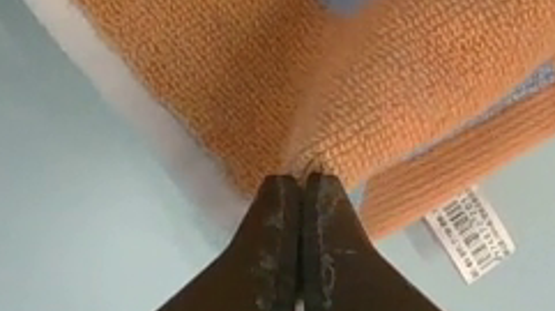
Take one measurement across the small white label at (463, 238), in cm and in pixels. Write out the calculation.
True size: about 1.7 cm
Edges: (444, 253), (499, 214)
Size in pixels = sqrt((499 - 444)^2 + (253 - 214)^2) = 67 px
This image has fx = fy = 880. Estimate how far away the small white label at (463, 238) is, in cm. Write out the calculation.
Distance = focal length * true size / size in pixels = 880 * 1.7 / 67 = 22.3 cm
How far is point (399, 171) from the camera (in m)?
0.179
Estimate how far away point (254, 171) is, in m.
0.178
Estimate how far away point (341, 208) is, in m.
0.122
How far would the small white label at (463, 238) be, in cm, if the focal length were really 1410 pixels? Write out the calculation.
Distance = focal length * true size / size in pixels = 1410 * 1.7 / 67 = 35.8 cm
